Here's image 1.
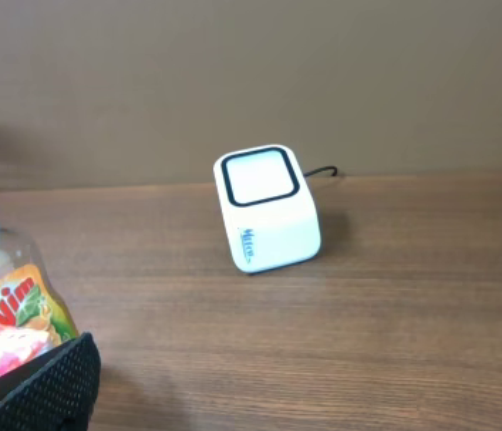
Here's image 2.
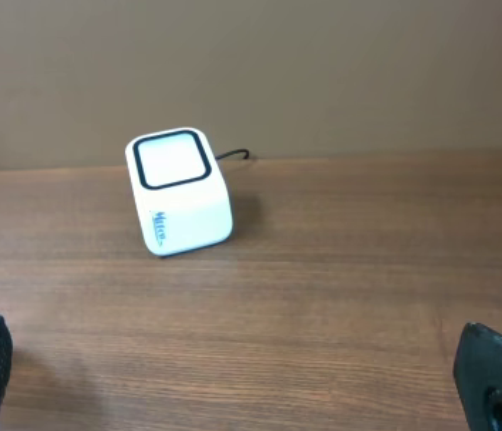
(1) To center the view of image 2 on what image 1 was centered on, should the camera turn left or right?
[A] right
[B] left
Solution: [B] left
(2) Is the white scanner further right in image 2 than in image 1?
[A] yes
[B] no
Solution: [B] no
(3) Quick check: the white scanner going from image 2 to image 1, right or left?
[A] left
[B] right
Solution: [B] right
